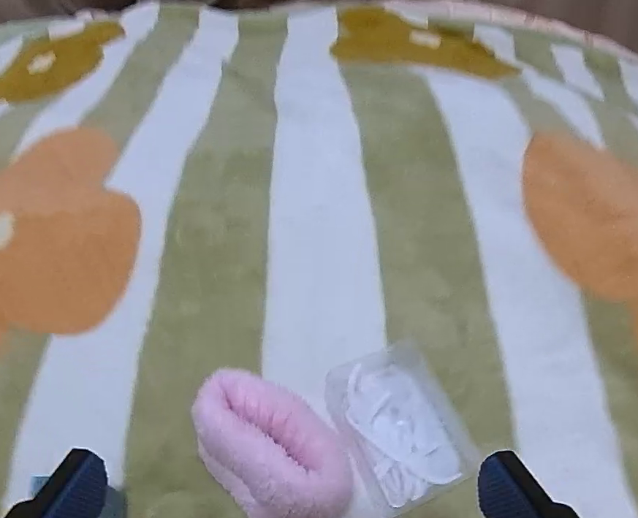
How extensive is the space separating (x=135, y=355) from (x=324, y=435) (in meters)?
0.127

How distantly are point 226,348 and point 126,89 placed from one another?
0.374m

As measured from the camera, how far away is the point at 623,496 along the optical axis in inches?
7.01

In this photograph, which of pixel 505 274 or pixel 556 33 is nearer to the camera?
pixel 505 274

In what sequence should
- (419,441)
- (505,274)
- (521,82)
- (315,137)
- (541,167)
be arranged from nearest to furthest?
(419,441), (505,274), (541,167), (315,137), (521,82)

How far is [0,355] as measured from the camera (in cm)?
22.6

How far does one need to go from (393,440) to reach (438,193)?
0.177 metres

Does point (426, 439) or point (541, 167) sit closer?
point (426, 439)

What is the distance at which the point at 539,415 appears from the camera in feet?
0.717

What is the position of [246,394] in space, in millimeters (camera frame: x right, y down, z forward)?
(-30, 56, 179)

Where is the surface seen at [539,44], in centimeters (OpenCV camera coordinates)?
(35.6, -35.7, 60.2)

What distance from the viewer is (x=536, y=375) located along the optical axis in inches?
9.21

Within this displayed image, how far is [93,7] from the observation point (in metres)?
0.765

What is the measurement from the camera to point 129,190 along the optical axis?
323 mm

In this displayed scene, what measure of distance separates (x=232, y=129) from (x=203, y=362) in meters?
0.226

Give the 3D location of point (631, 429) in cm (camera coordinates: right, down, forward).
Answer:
(18.8, 9.1, 20.3)

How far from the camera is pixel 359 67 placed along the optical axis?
447 mm

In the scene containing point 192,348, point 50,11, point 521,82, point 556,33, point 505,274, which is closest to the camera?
point 192,348

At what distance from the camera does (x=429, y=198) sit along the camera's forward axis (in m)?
0.310

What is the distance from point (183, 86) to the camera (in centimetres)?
46.3

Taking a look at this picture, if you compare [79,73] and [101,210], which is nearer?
[101,210]

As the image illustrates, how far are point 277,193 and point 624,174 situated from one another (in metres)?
0.311

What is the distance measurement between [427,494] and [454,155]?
0.238 metres
